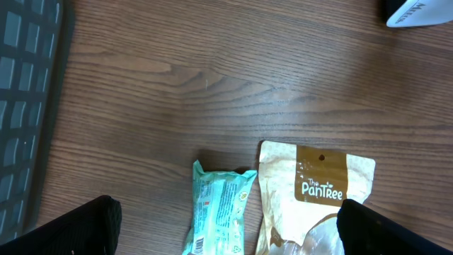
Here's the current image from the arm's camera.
> If this camera image were flipped horizontally once, which side of the green packet at <221, 188> would the PanTree pouch at <312, 177> be on: right or left?
left
> If a scanner bar swept this photo starting at its right side, which would it pass over sooner, the PanTree pouch at <312, 177> or the green packet at <221, 188>?
the PanTree pouch
